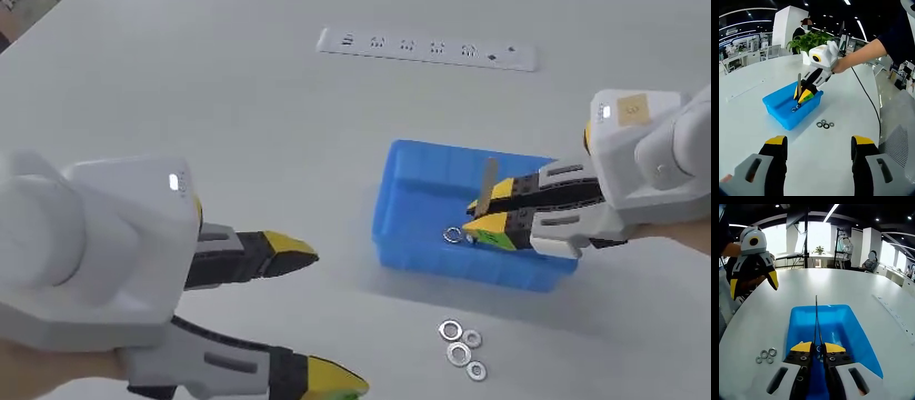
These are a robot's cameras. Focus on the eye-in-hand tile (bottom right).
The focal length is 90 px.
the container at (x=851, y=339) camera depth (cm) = 15.1
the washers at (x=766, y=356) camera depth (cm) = 12.2
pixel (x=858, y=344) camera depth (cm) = 12.6
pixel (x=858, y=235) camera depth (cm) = 296.5
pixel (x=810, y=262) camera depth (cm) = 238.4
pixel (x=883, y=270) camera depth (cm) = 213.8
